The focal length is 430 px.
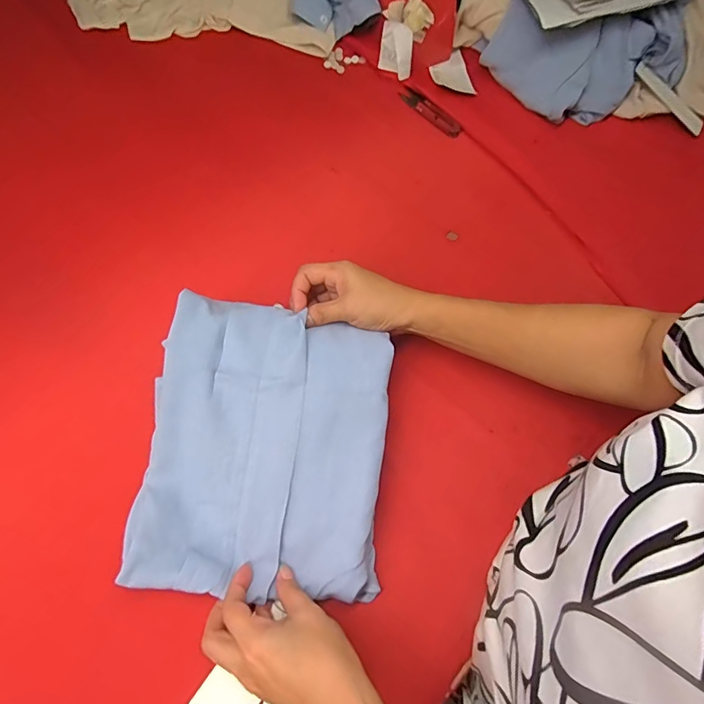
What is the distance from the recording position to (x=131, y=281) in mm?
513

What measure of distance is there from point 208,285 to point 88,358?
15.4 centimetres

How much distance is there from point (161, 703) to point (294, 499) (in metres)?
0.191

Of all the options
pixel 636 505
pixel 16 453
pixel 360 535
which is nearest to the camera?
pixel 636 505

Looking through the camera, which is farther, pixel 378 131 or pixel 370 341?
pixel 378 131

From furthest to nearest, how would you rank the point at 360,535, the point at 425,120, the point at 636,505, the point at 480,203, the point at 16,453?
the point at 425,120 > the point at 480,203 > the point at 16,453 > the point at 360,535 > the point at 636,505

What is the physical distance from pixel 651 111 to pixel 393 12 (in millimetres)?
359

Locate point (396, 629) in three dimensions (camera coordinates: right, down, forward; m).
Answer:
(0.038, 0.236, 0.368)

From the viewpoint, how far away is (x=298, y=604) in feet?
1.084

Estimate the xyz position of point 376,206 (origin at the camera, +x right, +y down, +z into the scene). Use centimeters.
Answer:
(2.9, -17.4, 51.6)

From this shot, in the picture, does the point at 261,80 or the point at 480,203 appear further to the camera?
the point at 261,80

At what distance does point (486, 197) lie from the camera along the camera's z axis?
0.514 m

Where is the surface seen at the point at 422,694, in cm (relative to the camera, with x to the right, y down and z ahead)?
(5.8, 27.8, 35.1)

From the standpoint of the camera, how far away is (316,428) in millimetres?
378

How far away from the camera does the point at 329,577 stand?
1.156 ft

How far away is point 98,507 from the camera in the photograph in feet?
1.390

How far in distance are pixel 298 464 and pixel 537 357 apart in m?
0.230

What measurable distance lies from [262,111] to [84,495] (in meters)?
0.509

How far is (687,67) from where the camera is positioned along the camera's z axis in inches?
21.78

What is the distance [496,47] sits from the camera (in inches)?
21.67

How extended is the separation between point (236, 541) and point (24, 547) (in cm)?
19.8

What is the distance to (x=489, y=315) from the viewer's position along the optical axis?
38.6 centimetres

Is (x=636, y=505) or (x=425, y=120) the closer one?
(x=636, y=505)
